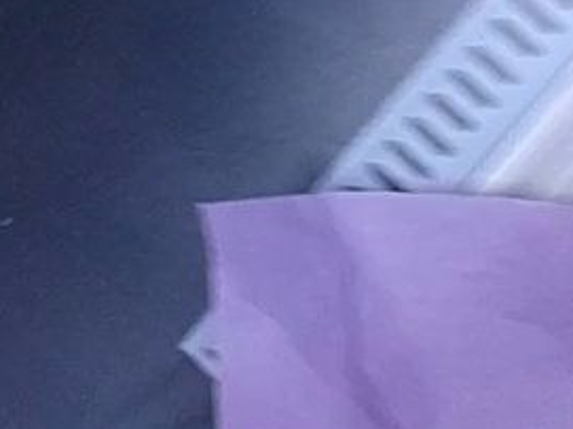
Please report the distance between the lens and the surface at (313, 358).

approximately 10.3 in

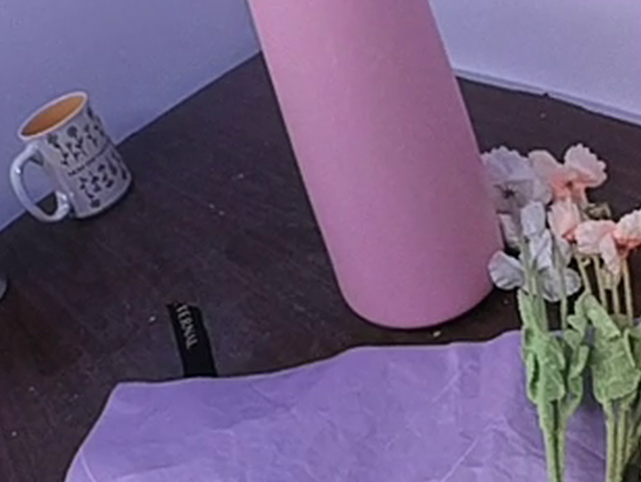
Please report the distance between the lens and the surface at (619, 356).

approximately 13.9 in

